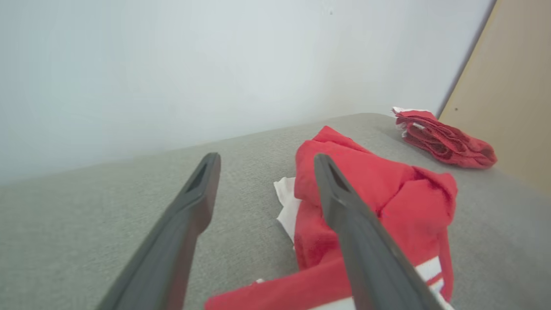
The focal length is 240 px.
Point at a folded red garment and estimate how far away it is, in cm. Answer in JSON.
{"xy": [443, 135], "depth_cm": 37.4}
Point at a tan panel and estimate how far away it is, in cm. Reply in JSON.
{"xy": [521, 90], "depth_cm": 84.8}
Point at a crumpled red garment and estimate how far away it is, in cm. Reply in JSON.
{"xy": [385, 187], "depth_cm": 16.0}
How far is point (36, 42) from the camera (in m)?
0.328
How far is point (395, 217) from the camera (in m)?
0.138
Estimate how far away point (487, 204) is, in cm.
30.6
